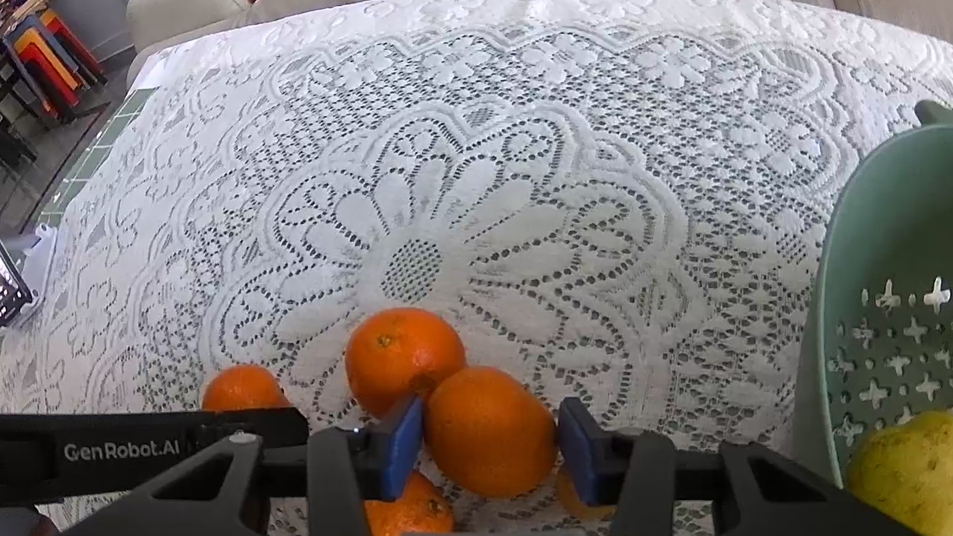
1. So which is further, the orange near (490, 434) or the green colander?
green colander
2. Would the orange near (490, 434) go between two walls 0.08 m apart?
Yes
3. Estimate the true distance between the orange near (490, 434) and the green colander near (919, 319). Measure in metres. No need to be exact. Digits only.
0.20
